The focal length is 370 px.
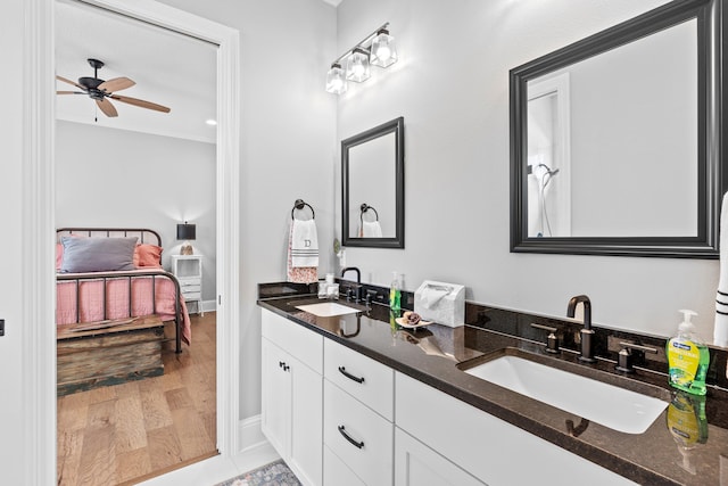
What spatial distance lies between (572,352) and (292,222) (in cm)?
155

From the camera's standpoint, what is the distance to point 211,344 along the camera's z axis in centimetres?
394

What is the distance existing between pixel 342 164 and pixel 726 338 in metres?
1.91

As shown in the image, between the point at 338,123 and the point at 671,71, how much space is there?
68.4 inches

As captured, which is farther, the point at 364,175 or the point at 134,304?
the point at 134,304

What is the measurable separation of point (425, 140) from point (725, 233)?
1143 mm

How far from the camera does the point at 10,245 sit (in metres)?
1.40

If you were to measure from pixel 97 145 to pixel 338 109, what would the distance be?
4144 millimetres

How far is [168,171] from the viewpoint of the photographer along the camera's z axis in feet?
17.2

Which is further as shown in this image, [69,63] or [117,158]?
[117,158]

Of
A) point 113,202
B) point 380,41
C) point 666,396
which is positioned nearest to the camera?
point 666,396

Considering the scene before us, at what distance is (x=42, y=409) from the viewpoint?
4.91ft

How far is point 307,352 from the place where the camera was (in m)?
1.57

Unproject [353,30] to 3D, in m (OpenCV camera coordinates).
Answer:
(-0.07, -1.29, 2.22)

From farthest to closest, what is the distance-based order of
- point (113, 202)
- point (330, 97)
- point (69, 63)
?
point (113, 202) > point (69, 63) > point (330, 97)

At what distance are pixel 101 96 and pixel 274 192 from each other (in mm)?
2397

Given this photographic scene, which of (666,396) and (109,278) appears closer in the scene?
(666,396)

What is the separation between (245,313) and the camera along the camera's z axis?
2047 mm

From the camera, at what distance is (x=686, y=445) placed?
653mm

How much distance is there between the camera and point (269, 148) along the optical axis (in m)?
2.12

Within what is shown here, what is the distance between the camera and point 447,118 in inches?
63.8

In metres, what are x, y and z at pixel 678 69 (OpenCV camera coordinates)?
(0.84, -0.46, 0.97)

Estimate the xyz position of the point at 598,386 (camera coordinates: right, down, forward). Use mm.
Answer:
(626, 382, 974)
